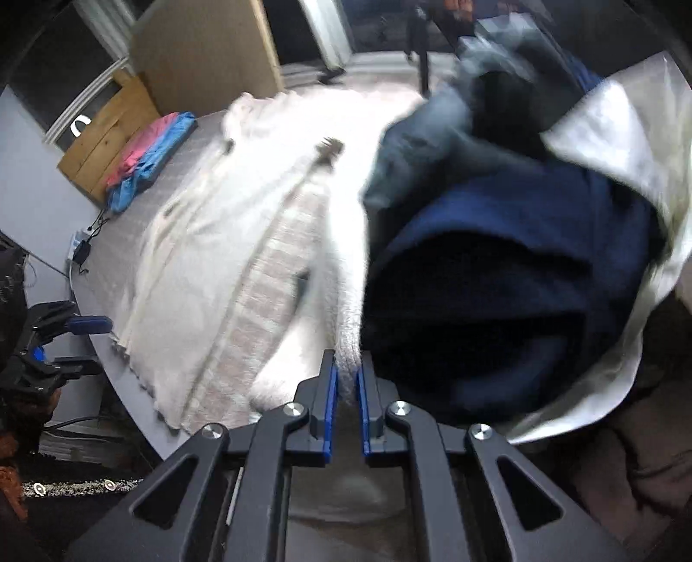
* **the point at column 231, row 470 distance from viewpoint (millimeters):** 60
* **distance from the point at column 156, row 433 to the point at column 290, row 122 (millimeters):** 459
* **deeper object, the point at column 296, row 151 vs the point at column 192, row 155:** point at column 192, row 155
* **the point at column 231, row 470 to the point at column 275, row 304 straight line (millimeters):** 169
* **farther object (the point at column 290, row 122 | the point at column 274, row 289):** point at column 290, row 122
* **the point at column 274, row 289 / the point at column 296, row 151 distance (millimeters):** 196
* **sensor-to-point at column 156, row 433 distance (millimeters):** 199
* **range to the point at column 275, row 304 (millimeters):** 222
